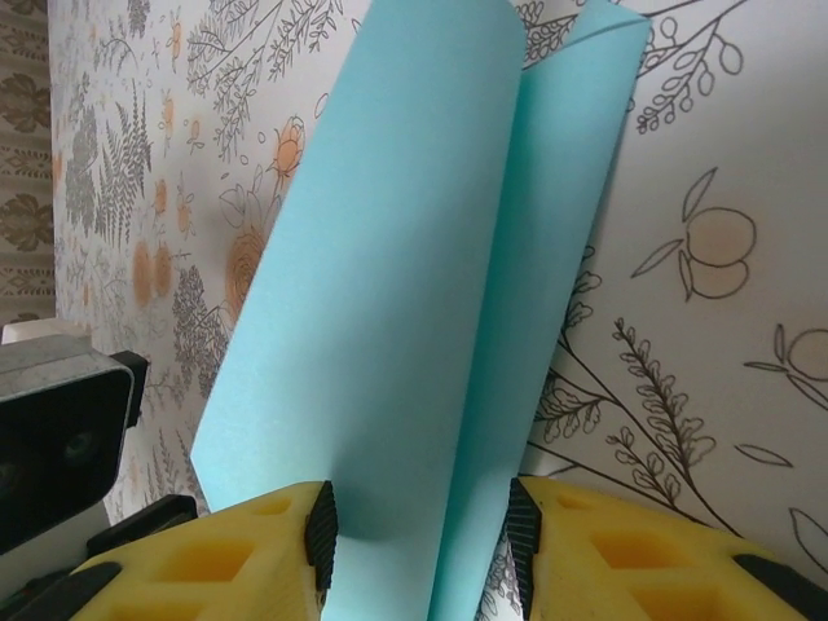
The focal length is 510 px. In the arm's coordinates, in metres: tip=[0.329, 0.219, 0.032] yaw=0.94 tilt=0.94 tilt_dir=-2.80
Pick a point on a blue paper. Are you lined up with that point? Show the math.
Blue paper: pixel (343, 381)
Spot straight below the gripper: (450, 494)
Offset right in the image ≈ -0.010 m
Offset up in the image ≈ 0.022 m
Image right, in the arm's axes = (cos(yaw), sin(yaw)) = (cos(0.94), sin(0.94)) = (0.590, 0.808)
Image up, in the arm's axes = (-sin(yaw), cos(yaw)) = (-0.808, 0.590)
Move = offset right · image right + offset up · image up = -0.010 · (0.590, 0.808) + 0.022 · (-0.808, 0.590) = (-0.024, 0.005) m
New position = tip + move = (0.329, 0.219) + (-0.024, 0.005) = (0.305, 0.224) m
Length of the move = √((-0.024)² + 0.005²) = 0.025 m
Lined up (within 0.02 m)? 0.025 ≥ 0.02, so no
